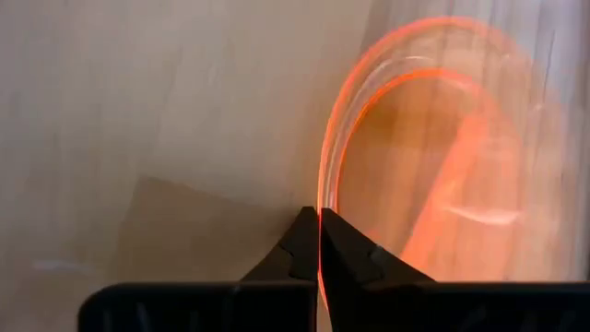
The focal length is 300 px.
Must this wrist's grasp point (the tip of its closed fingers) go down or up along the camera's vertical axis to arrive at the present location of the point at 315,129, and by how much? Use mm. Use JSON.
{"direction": "up", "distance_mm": 33}

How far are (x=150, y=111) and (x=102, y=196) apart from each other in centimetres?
2.7

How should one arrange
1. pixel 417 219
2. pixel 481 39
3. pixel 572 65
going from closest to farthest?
pixel 417 219 → pixel 481 39 → pixel 572 65

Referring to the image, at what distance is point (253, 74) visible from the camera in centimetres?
10.3

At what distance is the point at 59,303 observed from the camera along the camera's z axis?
7.6 centimetres

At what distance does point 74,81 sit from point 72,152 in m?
0.02

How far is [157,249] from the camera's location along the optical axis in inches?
3.44

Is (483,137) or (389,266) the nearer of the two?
(389,266)

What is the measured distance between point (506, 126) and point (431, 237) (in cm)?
9.6

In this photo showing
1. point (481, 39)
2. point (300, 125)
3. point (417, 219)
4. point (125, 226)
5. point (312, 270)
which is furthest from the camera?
point (481, 39)

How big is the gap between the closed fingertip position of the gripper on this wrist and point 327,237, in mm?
23

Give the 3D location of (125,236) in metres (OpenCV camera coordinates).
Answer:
(-0.047, 0.019, 0.084)

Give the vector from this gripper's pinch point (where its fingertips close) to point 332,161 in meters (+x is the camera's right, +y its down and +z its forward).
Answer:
(0.005, -0.021, 0.011)

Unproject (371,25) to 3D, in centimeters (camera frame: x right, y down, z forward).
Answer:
(3.4, -6.2, 13.1)

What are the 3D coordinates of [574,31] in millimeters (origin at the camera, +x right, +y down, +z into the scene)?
(224, -108, 236)

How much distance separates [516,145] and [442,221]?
0.289ft

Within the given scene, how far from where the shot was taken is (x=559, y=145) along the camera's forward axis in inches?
8.71

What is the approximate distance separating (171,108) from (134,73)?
14 mm

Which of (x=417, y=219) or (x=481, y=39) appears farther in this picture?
(x=481, y=39)

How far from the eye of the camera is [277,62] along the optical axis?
0.11 metres

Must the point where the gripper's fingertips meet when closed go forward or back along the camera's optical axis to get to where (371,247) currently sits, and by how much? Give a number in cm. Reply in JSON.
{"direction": "back", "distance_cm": 3.4}

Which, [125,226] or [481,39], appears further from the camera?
[481,39]

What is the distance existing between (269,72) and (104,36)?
0.164 ft

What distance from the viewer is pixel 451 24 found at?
16.0 centimetres

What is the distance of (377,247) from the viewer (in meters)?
0.07

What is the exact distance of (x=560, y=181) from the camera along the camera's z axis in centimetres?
22.1

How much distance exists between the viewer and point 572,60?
0.23 metres
